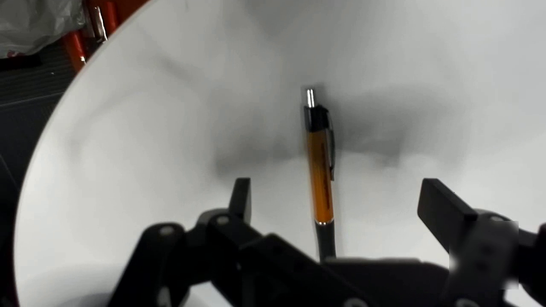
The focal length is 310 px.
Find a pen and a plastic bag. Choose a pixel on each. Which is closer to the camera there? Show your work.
Pen: pixel (321, 175), depth ≈ 19.0 cm
Plastic bag: pixel (39, 25), depth ≈ 74.8 cm
Compare the depths: 19.0 < 74.8
Answer: pen
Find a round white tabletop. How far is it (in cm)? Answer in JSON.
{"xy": [140, 179], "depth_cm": 20.4}
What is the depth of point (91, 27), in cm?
85.1
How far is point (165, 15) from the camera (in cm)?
16.8
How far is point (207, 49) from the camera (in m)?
0.174
